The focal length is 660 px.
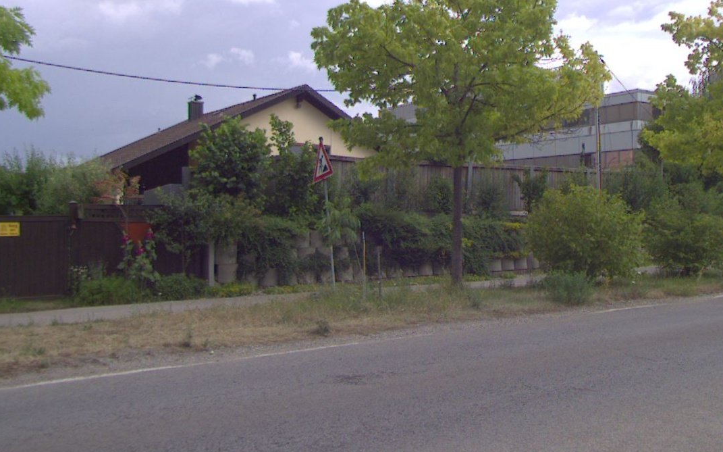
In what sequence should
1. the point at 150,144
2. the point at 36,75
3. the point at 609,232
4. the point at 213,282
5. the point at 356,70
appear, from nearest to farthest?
the point at 36,75
the point at 356,70
the point at 609,232
the point at 213,282
the point at 150,144

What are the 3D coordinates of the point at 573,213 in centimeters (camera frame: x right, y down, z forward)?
(418, -24, 1284)

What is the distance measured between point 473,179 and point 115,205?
11.6m

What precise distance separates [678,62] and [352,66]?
9734 mm

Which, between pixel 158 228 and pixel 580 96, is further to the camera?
pixel 158 228

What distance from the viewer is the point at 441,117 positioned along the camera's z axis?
45.7 ft

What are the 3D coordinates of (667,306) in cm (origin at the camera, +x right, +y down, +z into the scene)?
(476, 120, 1010)

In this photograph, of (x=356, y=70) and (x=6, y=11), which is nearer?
(x=6, y=11)

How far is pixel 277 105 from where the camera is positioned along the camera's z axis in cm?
3549

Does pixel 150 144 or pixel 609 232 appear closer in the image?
pixel 609 232

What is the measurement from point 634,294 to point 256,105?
2580 cm

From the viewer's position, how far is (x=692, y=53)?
1638cm

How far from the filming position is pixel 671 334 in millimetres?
7770

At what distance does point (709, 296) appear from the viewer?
436 inches

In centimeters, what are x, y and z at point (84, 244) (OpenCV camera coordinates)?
(-554, 35, 1373)

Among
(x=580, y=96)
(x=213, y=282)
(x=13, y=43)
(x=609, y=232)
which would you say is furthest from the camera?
(x=213, y=282)

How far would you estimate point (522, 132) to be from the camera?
11559 millimetres

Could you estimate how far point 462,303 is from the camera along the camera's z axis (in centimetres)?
984

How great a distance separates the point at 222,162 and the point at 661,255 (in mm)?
10168

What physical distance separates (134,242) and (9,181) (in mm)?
13888

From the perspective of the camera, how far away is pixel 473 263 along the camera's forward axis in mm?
18157

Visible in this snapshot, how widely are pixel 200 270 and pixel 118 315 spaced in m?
4.72

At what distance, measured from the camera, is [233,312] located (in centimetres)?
961
